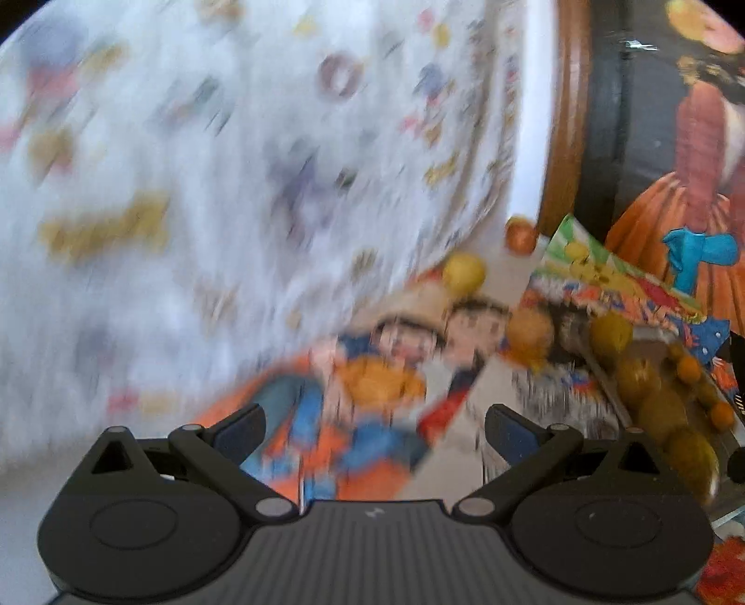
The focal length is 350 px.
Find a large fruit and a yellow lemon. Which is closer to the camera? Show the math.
Large fruit: at (637, 377), depth ≈ 25.9 cm
Yellow lemon: at (464, 274), depth ≈ 42.3 cm
Comparison: 25.9 < 42.3
Closer: large fruit
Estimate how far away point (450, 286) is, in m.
0.439
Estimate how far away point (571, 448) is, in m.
0.075
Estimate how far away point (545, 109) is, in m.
0.549
